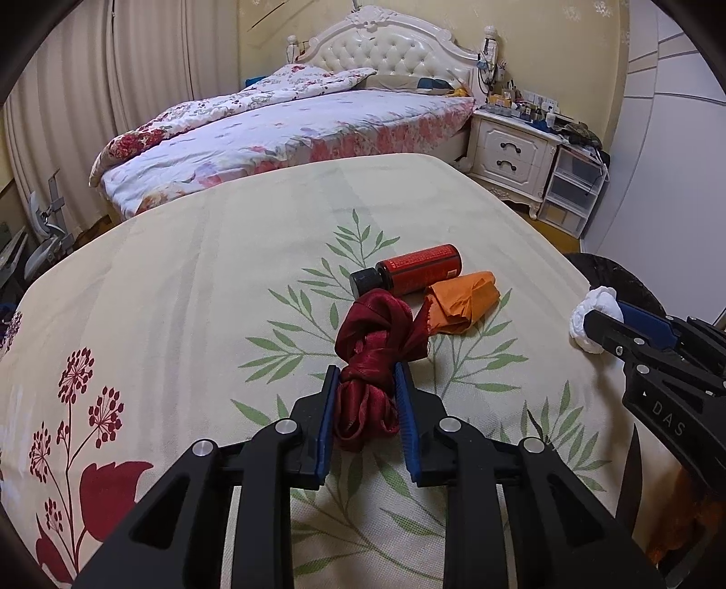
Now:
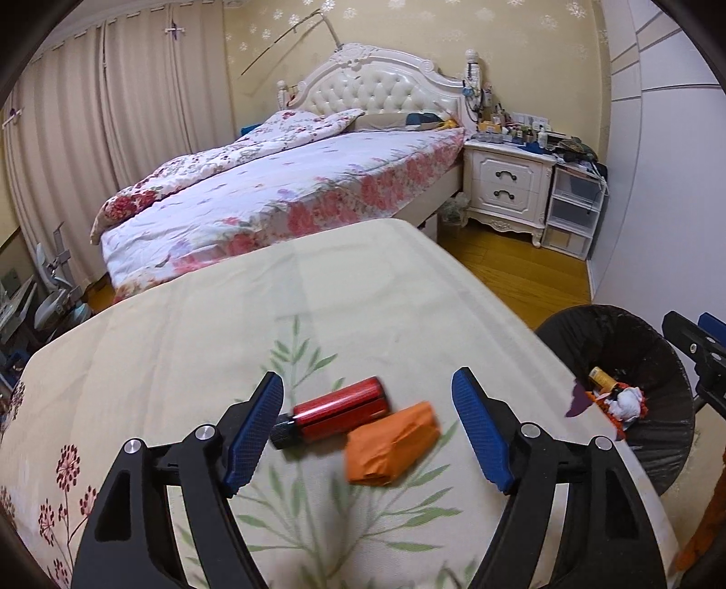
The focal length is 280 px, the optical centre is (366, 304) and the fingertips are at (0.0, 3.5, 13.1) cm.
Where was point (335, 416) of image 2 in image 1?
[420, 268]
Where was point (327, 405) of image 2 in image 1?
[412, 259]
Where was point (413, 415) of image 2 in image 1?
[479, 276]
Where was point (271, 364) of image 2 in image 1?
[337, 242]
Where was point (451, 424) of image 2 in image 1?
[506, 292]
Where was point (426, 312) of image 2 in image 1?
[471, 217]
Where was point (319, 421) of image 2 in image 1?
[406, 271]
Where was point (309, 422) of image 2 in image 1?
[397, 271]
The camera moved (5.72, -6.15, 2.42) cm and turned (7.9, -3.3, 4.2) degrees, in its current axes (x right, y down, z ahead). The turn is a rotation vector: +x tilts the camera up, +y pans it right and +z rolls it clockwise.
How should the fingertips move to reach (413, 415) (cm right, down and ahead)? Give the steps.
Match in image 1: (479, 276)
Lens distortion: too large to triangulate
Depth by eye ≈ 14.2 cm
Right of the camera ≈ 2.5 cm
Down from the camera ≈ 6.0 cm
Offset = (right, down, depth) - fingertips = (2.5, 6.0, 14.2) - (0.0, 3.5, 13.1) = (2.5, 2.5, 1.1) cm
Would closing now pinch that exact spot? no
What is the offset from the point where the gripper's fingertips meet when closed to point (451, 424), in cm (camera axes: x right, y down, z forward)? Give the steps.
Match in image 1: (506, 292)
Lens distortion: too large to triangulate
Depth by eye ≈ 14.7 cm
Right of the camera ≈ 4.9 cm
Down from the camera ≈ 7.0 cm
Offset = (right, down, depth) - fingertips = (4.9, 7.0, 14.7) - (0.0, 3.5, 13.1) = (4.9, 3.5, 1.6) cm
Would closing now pinch that exact spot? no
